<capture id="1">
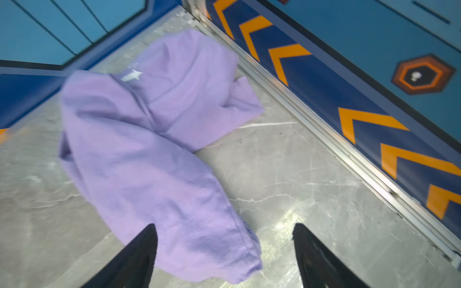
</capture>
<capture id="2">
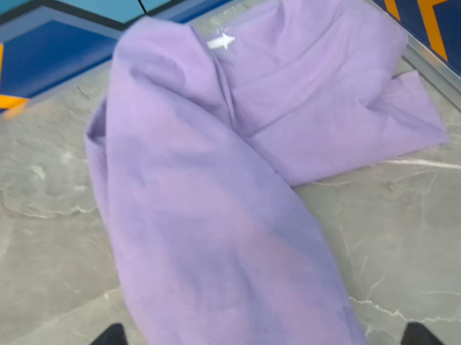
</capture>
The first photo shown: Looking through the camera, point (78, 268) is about 23 cm away.
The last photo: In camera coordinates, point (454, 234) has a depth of 22 cm.
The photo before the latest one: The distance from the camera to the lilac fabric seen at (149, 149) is 23 cm.
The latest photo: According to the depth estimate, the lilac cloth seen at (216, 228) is 23 cm from the camera.
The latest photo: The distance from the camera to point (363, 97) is 23 cm.
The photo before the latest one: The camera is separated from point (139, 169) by 22 cm.
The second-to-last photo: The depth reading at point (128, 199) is 22 cm.
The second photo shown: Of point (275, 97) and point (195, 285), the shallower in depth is point (195, 285).
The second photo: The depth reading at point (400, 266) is 22 cm.
